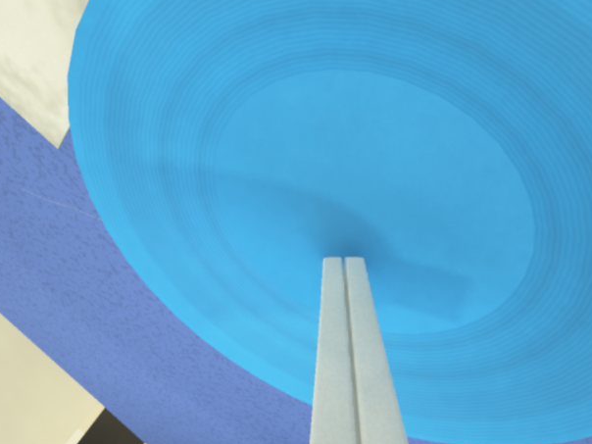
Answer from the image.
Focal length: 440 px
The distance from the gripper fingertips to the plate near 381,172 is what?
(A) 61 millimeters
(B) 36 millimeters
B
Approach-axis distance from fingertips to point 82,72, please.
14 millimeters.
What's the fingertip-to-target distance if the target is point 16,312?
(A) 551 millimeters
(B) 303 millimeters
B
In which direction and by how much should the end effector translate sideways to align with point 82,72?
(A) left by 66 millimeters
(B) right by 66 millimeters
A
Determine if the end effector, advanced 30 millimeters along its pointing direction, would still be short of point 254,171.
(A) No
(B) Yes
A
